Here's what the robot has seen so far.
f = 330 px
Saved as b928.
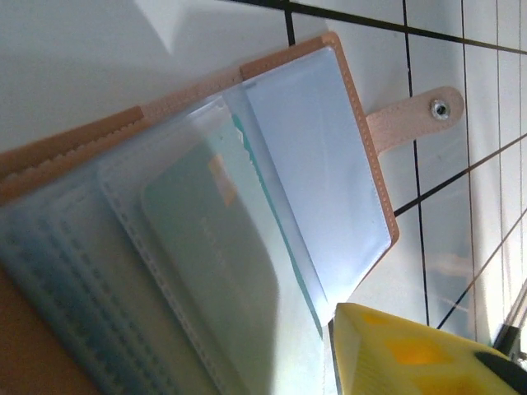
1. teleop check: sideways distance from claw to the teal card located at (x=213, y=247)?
1.5 cm to the left
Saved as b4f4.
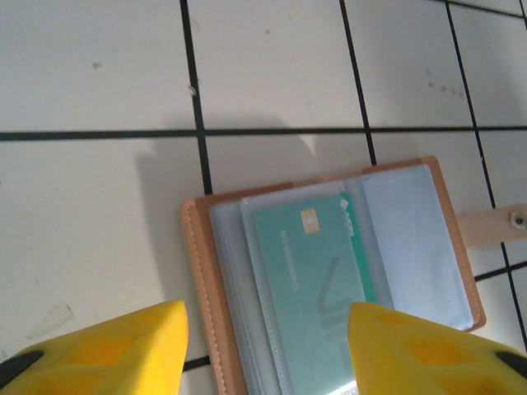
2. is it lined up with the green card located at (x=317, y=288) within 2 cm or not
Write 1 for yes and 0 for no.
0
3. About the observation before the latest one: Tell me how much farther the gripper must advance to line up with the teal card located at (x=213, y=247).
approximately 0.9 cm
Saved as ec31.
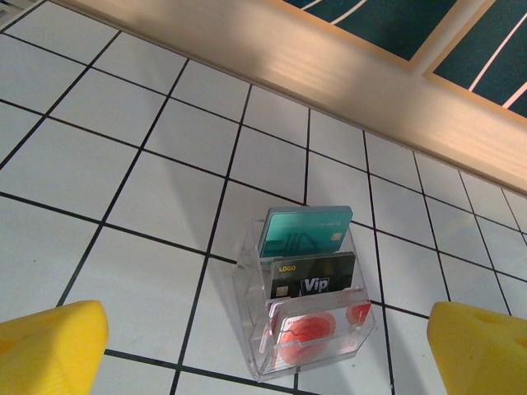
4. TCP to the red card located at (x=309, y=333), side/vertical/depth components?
3.6 cm to the right; 14.1 cm down; 11.8 cm forward
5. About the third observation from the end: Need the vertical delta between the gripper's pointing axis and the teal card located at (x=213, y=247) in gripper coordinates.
1.9 cm up
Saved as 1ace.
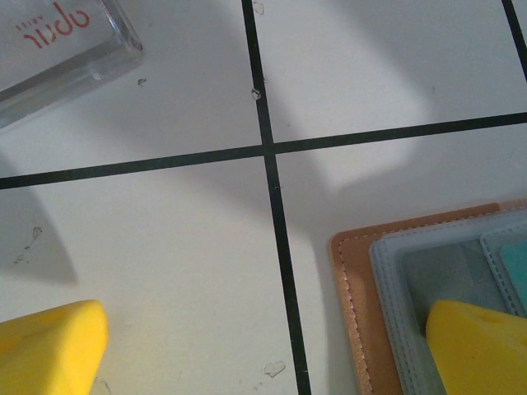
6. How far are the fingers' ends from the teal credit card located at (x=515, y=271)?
approximately 7.7 cm
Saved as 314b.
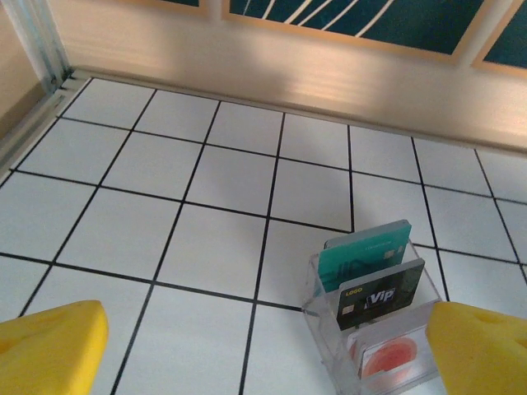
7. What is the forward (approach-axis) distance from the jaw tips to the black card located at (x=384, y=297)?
approximately 14.8 cm
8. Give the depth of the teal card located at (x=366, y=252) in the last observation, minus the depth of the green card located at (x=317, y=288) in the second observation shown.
13.2 cm
